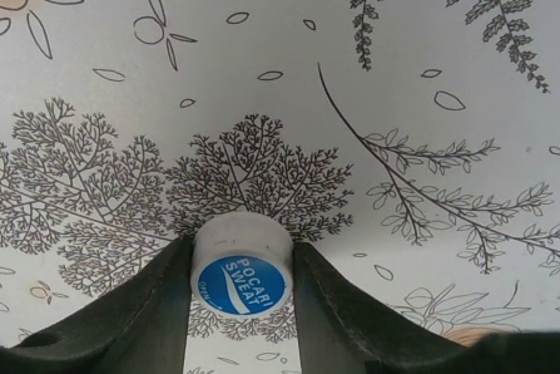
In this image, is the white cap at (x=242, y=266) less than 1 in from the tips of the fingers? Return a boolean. true
